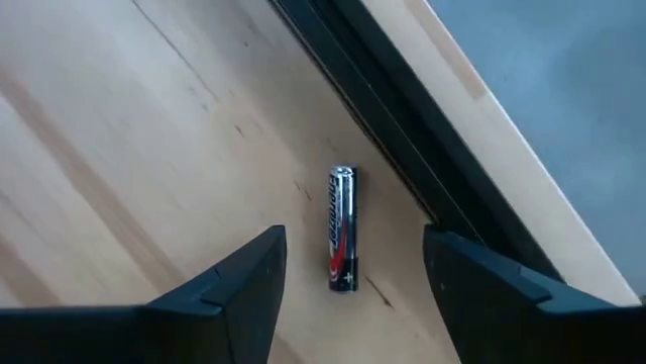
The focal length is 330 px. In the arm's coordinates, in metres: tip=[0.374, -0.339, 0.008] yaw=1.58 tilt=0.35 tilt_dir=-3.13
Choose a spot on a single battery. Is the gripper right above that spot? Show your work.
Single battery: at (341, 230)
Going straight down, the gripper lands at: (359, 236)
Offset right in the picture ~ -0.006 m
Offset up in the picture ~ 0.002 m
Picture right, in the arm's axes = (cos(yaw), sin(yaw)) = (cos(1.58), sin(1.58)) = (-0.009, 1.000)
Picture up, in the arm's axes = (-sin(yaw), cos(yaw)) = (-1.000, -0.009)
Move = offset right * picture right + offset up * picture up = -0.006 * (-0.009, 1.000) + 0.002 * (-1.000, -0.009) = (-0.002, -0.006) m
Goal = tip + move = (0.374, -0.339) + (-0.002, -0.006) = (0.372, -0.345) m
Distance to move = sqrt((-0.002)**2 + (-0.006)**2) = 0.006 m
Lined up (within 0.02 m)? 0.006 < 0.02, so yes
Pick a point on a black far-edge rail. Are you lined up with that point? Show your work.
Black far-edge rail: at (389, 120)
Going straight down, the gripper lands at: (359, 236)
Offset right in the picture ~ 0.008 m
Offset up in the picture ~ 0.038 m
Picture right, in the arm's axes = (cos(yaw), sin(yaw)) = (cos(1.58), sin(1.58)) = (-0.009, 1.000)
Picture up, in the arm's axes = (-sin(yaw), cos(yaw)) = (-1.000, -0.009)
Move = offset right * picture right + offset up * picture up = 0.008 * (-0.009, 1.000) + 0.038 * (-1.000, -0.009) = (-0.038, 0.008) m
Goal = tip + move = (0.374, -0.339) + (-0.038, 0.008) = (0.336, -0.331) m
Distance to move = sqrt((-0.038)**2 + 0.008**2) = 0.039 m
Lined up (within 0.02 m)? 0.039 >= 0.02, so no
